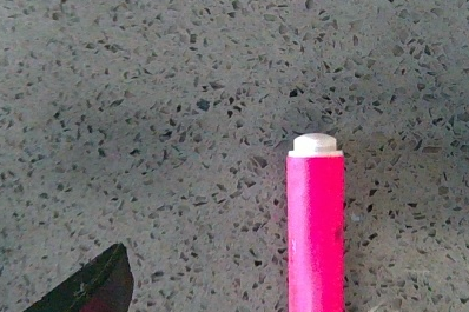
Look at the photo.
Input: Figure out the distance from the fingertips to the pink pen at (x=314, y=161). Use cm. Roughly is fine.
Output: 3 cm.
